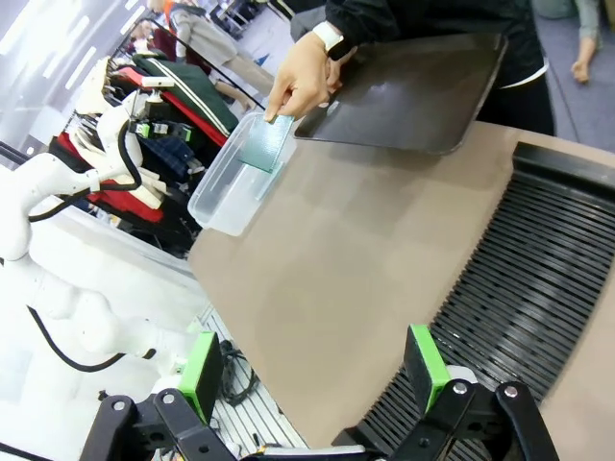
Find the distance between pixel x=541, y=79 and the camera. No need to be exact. About 58 cm from the camera.
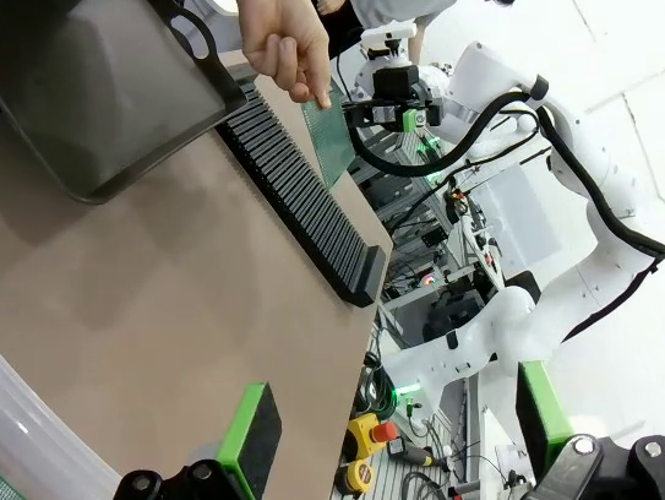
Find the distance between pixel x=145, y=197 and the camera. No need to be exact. About 50 cm from the camera.
